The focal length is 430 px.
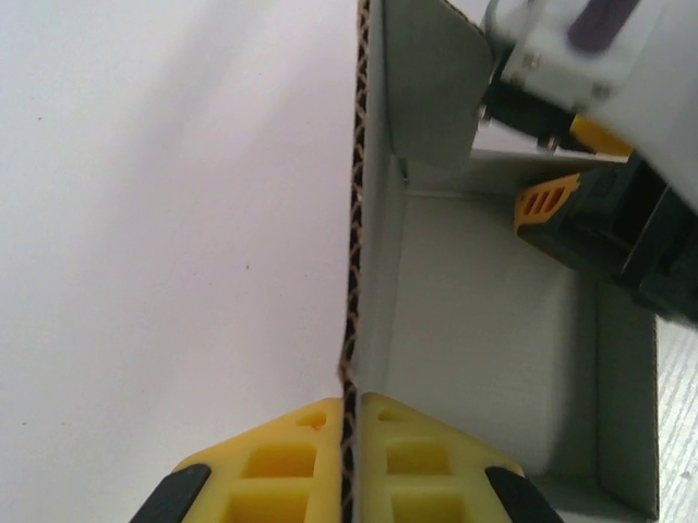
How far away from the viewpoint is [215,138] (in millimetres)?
267

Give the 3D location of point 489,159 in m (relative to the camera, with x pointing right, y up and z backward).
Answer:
(0.068, 0.048, -0.202)

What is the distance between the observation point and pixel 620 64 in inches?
3.76

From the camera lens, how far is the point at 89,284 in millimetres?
259

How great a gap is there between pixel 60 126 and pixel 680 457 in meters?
0.40

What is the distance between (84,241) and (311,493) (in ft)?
0.86

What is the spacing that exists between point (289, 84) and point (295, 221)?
9.0 cm

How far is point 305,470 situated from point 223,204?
0.21 meters

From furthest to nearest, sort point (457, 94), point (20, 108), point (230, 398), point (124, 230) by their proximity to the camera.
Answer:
point (20, 108)
point (124, 230)
point (230, 398)
point (457, 94)

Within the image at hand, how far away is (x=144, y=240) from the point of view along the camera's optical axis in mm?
259

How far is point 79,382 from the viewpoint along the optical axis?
0.809 ft

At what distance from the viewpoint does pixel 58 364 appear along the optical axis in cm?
25.1

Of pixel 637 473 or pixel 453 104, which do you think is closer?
pixel 453 104

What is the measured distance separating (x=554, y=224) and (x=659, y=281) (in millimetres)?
44

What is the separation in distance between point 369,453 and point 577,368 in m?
0.18

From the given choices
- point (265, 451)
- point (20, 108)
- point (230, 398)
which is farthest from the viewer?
point (20, 108)

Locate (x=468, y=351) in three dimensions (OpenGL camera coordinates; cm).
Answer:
(6.2, -4.5, -21.6)

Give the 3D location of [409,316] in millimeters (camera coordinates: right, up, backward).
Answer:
(34, -29, -224)

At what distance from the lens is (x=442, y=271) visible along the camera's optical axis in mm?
226

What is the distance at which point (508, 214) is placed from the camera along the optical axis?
0.749 feet

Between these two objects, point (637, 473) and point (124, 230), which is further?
point (124, 230)

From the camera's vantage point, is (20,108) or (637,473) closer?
(637,473)

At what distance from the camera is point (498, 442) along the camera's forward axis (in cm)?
20.7
